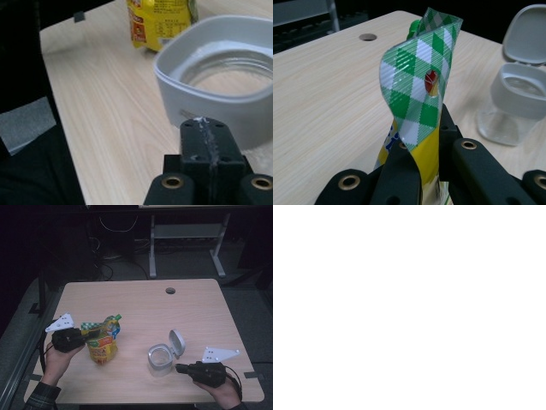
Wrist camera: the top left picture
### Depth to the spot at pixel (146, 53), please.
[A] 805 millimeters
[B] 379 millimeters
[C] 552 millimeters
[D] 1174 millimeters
[B]

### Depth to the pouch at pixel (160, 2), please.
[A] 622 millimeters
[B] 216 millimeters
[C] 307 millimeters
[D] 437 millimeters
[C]

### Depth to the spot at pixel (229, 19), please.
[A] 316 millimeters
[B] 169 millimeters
[B]

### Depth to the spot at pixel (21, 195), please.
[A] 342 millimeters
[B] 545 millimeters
[A]

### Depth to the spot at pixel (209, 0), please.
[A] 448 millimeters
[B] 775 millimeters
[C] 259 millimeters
[A]

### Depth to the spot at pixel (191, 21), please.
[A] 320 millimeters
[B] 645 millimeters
[A]

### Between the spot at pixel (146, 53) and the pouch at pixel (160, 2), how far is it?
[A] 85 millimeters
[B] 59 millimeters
[A]

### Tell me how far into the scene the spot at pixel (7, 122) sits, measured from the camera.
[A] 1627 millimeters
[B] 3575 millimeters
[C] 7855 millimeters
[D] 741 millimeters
[A]

